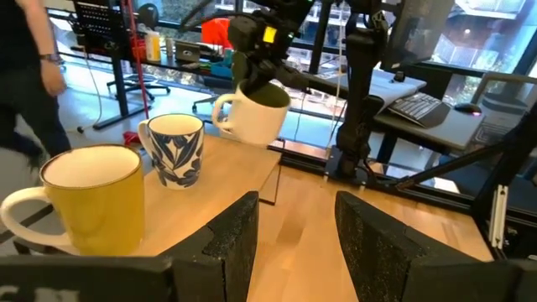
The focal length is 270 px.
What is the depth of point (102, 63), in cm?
378.1
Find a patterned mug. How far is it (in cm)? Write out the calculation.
Position in the image: (170, 133)
Edge pixels: (170, 114), (170, 188)
Apparent span = 188 - 114 = 74 px
True span ~ 12.5 cm
Distance from the camera = focal length * true span / apparent span = 270 * 12.5 / 74 = 45.6 cm
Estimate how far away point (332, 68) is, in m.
1.485
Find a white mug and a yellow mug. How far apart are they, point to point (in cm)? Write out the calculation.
White mug: at (258, 111), depth ~ 48.3 cm
Yellow mug: at (92, 176), depth ~ 30.2 cm
Difference across the image ~ 20.3 cm
Depth difference = 48.3 - 30.2 = 18.1 cm
Total distance = sqrt(difference across the image**2 + depth difference**2) = sqrt(20.3**2 + 18.1**2) = 27.2 cm
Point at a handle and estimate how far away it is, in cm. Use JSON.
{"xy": [32, 193], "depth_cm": 27.3}
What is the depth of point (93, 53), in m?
2.210
